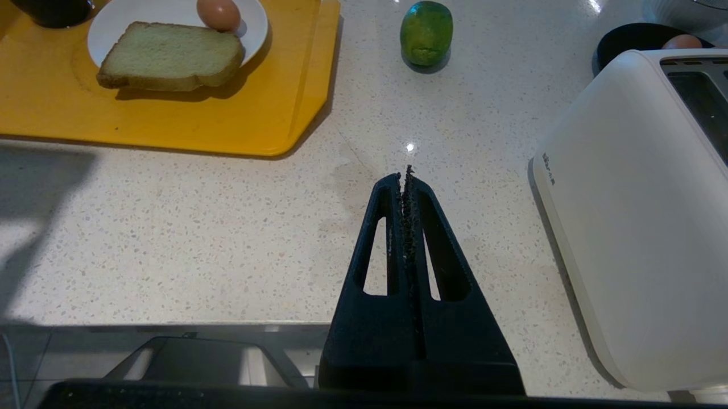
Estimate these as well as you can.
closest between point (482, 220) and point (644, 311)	Point (644, 311)
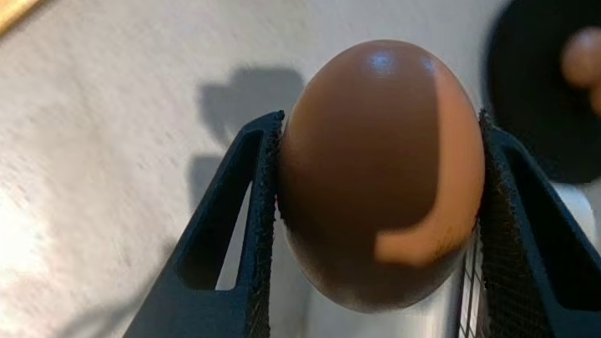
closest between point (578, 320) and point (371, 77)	Point (578, 320)
